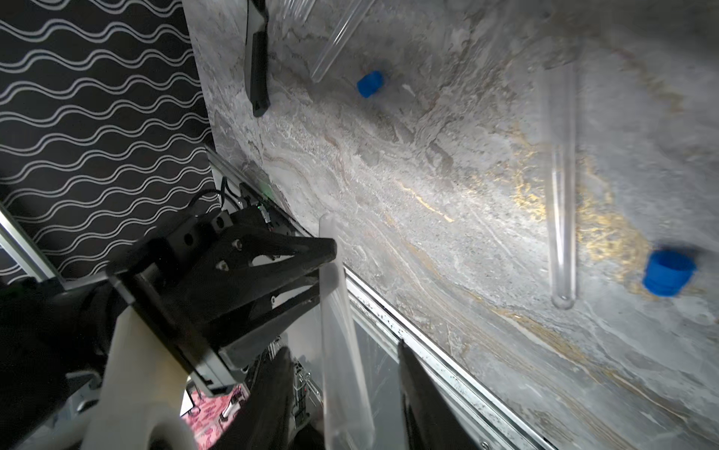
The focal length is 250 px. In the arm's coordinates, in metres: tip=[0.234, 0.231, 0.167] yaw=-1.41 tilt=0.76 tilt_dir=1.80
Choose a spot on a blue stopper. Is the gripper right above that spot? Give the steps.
Blue stopper: at (370, 83)
Where the gripper would land: (492, 212)
Gap right in the picture ≈ -0.120 m
Gap up in the picture ≈ 0.080 m
Picture right, in the arm's axes = (cos(yaw), sin(yaw)) = (cos(-1.41), sin(-1.41)) = (0.160, -0.987)
Picture up, in the arm's axes = (-sin(yaw), cos(yaw)) = (0.987, 0.160)
Move = gap right * picture right + gap up * picture up = -0.120 * (0.160, -0.987) + 0.080 * (0.987, 0.160) = (0.060, 0.131) m
New position = tip + move = (0.234, 0.231) + (0.060, 0.131) = (0.294, 0.362) m
Length of the move = sqrt(0.060^2 + 0.131^2) = 0.144 m
Lined up (within 0.02 m)? 0.144 >= 0.02, so no
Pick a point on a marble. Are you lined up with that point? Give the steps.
Marble: at (420, 160)
Where the gripper would land: (492, 212)
Gap right in the picture ≈ -0.067 m
Gap up in the picture ≈ 0.024 m
Picture right, in the arm's axes = (cos(yaw), sin(yaw)) = (cos(-1.41), sin(-1.41)) = (0.160, -0.987)
Picture up, in the arm's axes = (-sin(yaw), cos(yaw)) = (0.987, 0.160)
Move = gap right * picture right + gap up * picture up = -0.067 * (0.160, -0.987) + 0.024 * (0.987, 0.160) = (0.013, 0.070) m
New position = tip + move = (0.234, 0.231) + (0.013, 0.070) = (0.247, 0.301) m
Length of the move = sqrt(0.013^2 + 0.070^2) = 0.071 m
Lined up (within 0.02 m)? 0.071 >= 0.02, so no
